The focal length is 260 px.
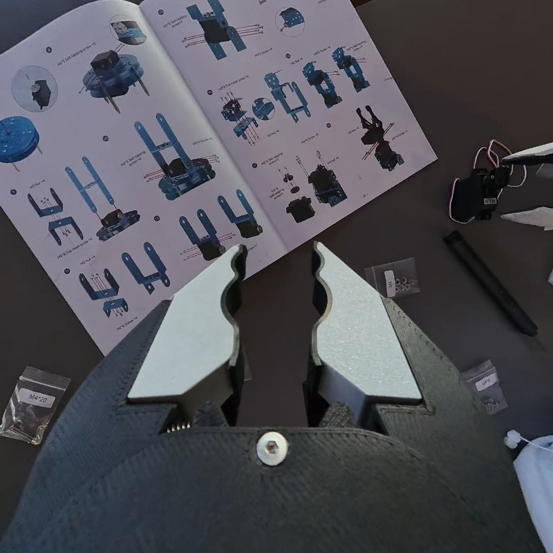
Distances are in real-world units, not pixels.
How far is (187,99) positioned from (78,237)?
16.9 cm

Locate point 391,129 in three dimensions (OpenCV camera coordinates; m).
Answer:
(0.132, -0.170, 0.288)

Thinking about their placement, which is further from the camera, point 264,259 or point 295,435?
point 264,259

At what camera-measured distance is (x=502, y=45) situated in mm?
307

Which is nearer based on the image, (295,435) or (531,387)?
(295,435)

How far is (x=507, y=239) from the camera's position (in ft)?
1.014

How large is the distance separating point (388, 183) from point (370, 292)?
240 mm

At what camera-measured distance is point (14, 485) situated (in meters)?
0.240

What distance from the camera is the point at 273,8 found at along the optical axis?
10.52 inches

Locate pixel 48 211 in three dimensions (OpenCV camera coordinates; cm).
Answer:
(-21.1, -6.1, 23.9)

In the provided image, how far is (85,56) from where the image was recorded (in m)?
0.230

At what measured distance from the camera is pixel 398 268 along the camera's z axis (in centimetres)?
29.0

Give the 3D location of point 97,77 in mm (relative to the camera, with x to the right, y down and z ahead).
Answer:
(-164, -183, 232)

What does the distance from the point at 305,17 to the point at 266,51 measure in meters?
0.061

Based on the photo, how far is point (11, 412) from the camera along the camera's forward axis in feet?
0.782

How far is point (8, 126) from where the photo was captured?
0.763 ft

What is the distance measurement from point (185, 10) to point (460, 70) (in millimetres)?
318

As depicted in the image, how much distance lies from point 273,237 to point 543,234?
0.340m

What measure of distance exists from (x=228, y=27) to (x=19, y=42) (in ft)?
0.619

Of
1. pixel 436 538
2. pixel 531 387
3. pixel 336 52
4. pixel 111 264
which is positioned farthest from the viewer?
pixel 531 387

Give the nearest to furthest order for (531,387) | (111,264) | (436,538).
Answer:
(436,538), (111,264), (531,387)

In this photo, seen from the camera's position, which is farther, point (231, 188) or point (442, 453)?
point (231, 188)

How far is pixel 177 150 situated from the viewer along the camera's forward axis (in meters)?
0.243
